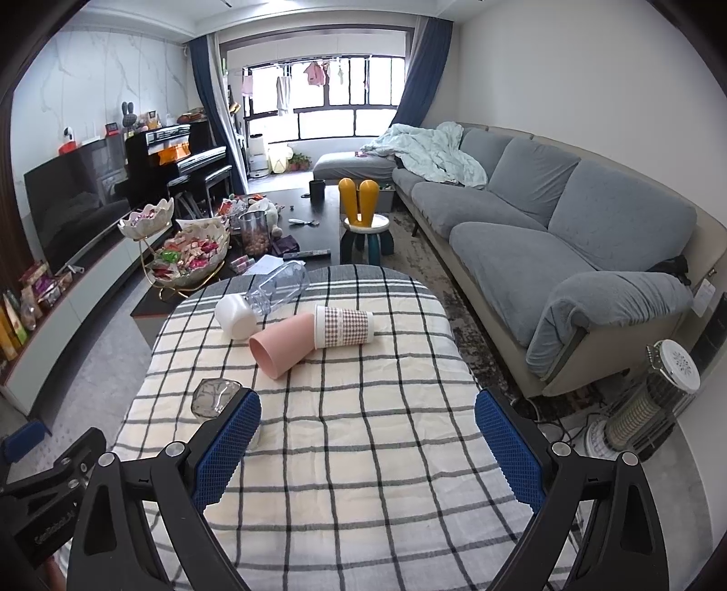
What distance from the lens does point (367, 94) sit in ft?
11.442

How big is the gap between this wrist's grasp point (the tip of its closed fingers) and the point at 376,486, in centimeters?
22.6

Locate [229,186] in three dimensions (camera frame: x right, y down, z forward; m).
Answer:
(-1.599, -1.459, 2.737)

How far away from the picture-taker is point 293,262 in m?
0.532

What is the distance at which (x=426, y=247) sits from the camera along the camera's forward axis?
70.84 inches

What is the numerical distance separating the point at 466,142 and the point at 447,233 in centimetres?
150.0

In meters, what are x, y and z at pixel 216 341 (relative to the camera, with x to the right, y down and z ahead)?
(-0.276, 0.053, 0.457)

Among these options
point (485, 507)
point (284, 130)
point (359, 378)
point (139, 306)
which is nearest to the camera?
point (485, 507)

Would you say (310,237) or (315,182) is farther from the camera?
(315,182)

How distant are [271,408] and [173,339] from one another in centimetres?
27.6

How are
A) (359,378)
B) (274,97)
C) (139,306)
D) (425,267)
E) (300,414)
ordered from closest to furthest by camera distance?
(300,414) < (359,378) < (139,306) < (425,267) < (274,97)

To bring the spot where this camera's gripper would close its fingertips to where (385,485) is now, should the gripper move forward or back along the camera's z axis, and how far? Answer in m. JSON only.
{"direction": "forward", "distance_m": 0.153}

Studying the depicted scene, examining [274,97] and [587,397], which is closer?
[587,397]

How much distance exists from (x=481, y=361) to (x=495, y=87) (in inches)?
98.66

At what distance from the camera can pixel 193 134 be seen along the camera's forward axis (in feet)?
7.601

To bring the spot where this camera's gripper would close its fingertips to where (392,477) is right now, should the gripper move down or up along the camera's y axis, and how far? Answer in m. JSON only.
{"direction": "down", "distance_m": 0.159}

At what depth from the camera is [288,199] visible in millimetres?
1402

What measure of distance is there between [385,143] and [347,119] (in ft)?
6.797

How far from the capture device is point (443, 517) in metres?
0.240

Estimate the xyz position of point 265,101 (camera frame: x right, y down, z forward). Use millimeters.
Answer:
(-1589, -3293, 3238)

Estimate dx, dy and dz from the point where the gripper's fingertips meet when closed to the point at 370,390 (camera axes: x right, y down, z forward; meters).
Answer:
(0.003, 0.076, 0.262)

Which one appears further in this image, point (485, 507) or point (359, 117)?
point (359, 117)

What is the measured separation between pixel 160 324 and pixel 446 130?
2755 millimetres

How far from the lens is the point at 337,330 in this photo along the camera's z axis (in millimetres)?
420

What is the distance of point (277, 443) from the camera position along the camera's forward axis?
0.321 meters

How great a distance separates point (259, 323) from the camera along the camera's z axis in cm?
49.8

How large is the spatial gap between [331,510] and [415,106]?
11.484 ft
